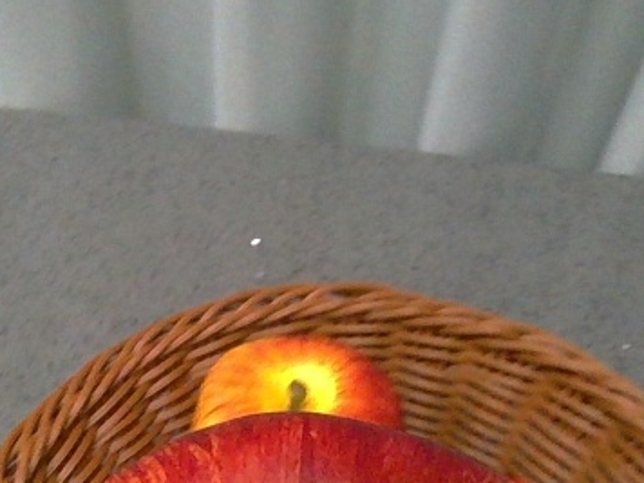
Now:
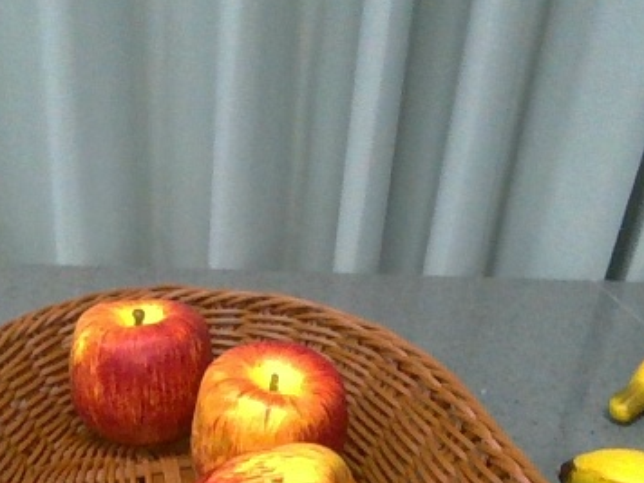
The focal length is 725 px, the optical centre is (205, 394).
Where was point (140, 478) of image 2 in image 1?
out of view
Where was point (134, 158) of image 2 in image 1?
out of view
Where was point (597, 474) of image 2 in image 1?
out of view
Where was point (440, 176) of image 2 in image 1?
out of view
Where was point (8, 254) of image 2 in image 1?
[156, 102]
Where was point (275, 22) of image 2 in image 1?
out of view
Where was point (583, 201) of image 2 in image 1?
out of view
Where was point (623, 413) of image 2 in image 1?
out of view
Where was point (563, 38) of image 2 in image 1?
out of view
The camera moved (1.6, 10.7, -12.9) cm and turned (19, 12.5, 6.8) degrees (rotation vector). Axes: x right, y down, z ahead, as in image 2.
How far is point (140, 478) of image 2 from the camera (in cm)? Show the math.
Match in image 1: out of view, so can't triangulate
Depth ≈ 34.1 cm
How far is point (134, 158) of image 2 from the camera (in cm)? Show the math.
Match in image 1: out of view, so can't triangulate
Depth ≈ 60.6 cm
